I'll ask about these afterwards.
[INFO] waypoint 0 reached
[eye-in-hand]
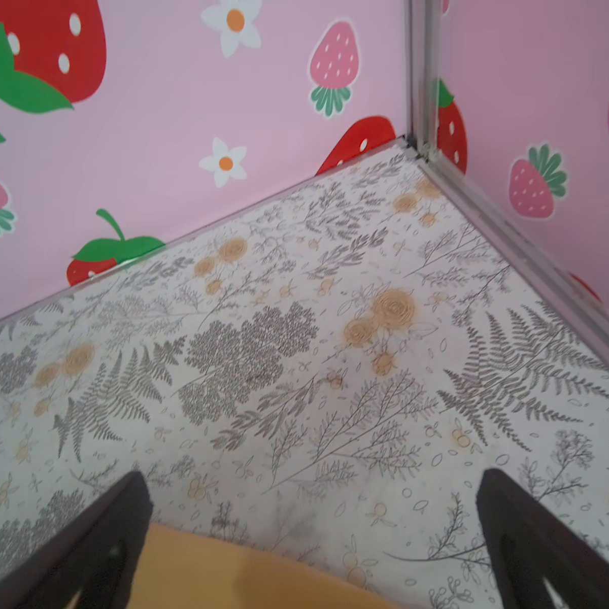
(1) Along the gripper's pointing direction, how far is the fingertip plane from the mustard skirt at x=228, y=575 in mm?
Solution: about 75 mm
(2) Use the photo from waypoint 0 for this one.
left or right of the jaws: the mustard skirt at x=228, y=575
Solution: left
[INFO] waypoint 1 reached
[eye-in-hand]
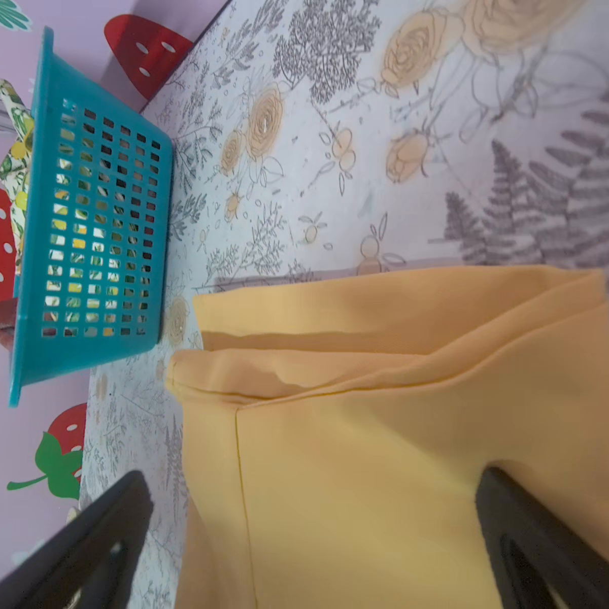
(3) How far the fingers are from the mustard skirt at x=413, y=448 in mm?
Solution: about 38 mm
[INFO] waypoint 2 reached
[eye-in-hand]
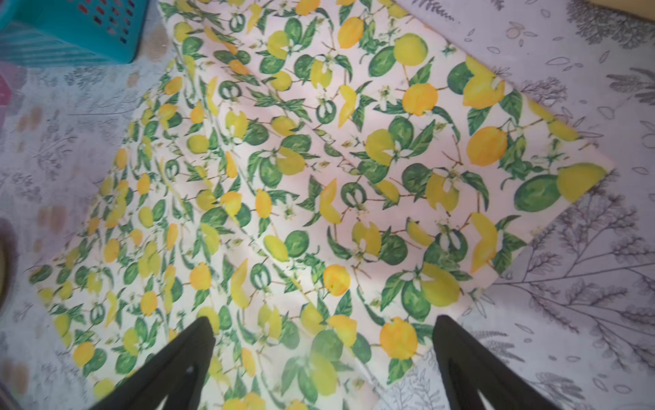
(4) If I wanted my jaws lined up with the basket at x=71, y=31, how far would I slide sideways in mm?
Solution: left by 249 mm
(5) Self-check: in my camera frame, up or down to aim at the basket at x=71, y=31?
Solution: up
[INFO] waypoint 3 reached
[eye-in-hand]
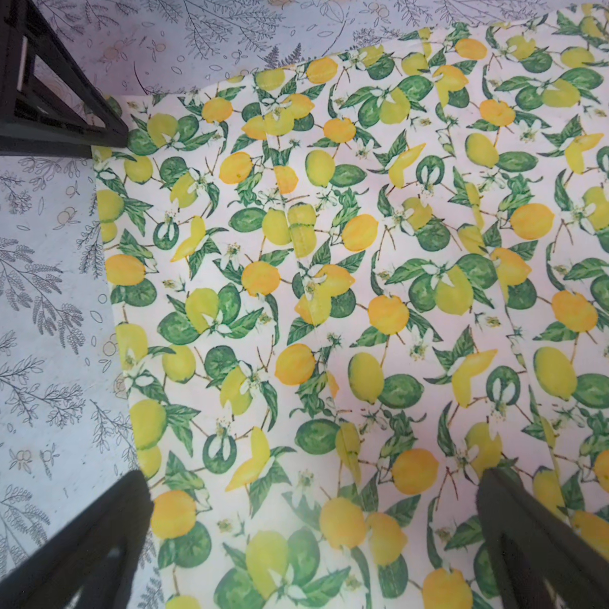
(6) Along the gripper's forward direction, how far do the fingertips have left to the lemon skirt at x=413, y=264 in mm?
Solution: about 138 mm
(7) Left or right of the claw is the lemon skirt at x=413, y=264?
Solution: right
